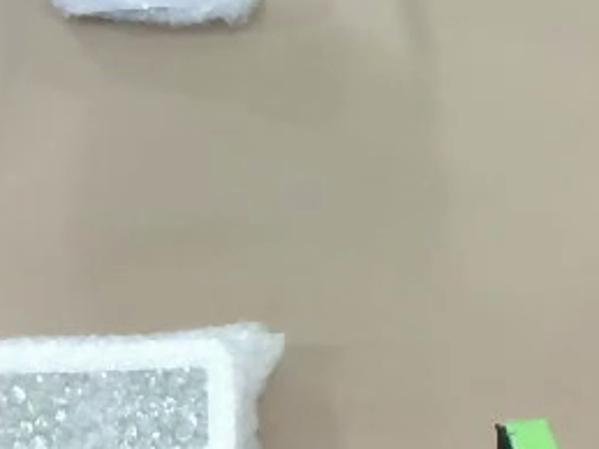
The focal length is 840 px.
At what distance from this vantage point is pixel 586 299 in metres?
0.476

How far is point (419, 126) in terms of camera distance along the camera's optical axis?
527mm

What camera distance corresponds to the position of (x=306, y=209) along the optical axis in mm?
504

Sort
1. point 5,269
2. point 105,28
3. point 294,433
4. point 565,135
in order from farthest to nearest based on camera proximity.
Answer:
point 105,28 > point 565,135 > point 5,269 > point 294,433

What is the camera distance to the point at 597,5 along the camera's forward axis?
0.571m

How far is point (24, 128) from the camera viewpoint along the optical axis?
0.533 m

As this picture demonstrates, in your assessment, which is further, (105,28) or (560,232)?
(105,28)

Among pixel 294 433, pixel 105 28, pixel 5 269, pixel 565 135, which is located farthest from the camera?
pixel 105 28

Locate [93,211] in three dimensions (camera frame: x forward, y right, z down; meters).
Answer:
(0.505, -0.126, -0.008)

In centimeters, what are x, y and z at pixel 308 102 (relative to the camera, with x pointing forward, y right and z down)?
(53.7, 0.6, -7.8)

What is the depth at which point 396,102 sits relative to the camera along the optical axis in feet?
1.757

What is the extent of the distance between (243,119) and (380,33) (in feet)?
0.372

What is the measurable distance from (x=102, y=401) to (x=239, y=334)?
0.253 ft

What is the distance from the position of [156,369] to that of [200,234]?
114mm

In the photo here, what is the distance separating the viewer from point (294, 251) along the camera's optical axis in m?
0.492

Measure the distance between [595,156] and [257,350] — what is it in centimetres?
25.4

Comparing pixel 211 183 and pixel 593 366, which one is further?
pixel 211 183

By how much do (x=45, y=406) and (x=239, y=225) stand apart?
163 millimetres

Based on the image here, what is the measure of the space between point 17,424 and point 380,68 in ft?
1.049

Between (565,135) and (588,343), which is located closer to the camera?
(588,343)

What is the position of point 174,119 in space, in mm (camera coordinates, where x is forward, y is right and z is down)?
(533, -80, -68)

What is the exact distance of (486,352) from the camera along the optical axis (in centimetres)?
46.3

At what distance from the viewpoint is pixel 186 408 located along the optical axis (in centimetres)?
39.7
